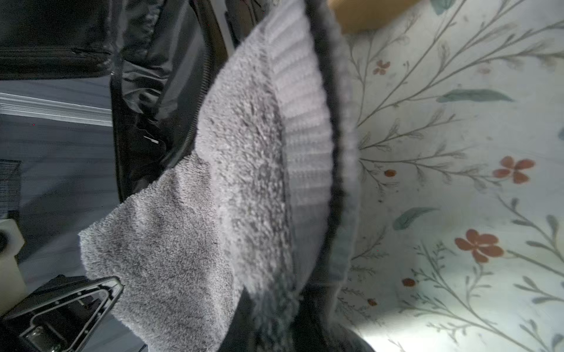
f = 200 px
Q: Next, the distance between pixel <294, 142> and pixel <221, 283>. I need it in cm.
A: 14.8 cm
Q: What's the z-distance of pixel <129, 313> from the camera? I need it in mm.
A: 185 mm
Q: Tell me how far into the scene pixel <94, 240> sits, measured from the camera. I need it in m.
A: 0.184 m
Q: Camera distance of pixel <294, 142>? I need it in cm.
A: 6.8 cm
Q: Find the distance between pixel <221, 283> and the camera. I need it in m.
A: 0.168 m
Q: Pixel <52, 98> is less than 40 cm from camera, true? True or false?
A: false
